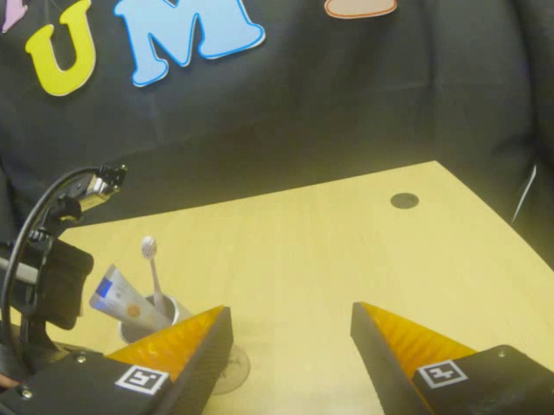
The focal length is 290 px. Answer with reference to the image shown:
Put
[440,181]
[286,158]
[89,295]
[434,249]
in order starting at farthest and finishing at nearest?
[286,158], [440,181], [89,295], [434,249]

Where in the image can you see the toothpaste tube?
[123,300]

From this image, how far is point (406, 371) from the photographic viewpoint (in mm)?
77

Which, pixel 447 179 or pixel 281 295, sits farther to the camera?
pixel 447 179

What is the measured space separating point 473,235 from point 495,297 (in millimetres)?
134

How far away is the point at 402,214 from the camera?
17.96 inches

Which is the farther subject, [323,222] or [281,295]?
[323,222]

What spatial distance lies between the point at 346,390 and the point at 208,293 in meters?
0.257

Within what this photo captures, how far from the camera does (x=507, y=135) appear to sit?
0.485 metres

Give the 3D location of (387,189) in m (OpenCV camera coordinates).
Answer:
(0.227, -0.039, 0.543)

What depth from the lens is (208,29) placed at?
465 mm

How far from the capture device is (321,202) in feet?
1.861

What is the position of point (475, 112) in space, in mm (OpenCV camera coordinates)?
(442, -231, 475)

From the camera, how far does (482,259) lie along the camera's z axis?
1.016ft

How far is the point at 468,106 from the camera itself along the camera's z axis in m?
0.472

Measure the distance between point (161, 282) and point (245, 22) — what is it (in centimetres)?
58.1

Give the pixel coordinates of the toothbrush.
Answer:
[152,271]

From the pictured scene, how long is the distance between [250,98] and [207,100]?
103 millimetres

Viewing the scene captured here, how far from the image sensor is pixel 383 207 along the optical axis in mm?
493

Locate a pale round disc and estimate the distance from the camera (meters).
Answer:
[236, 370], 0.268 meters
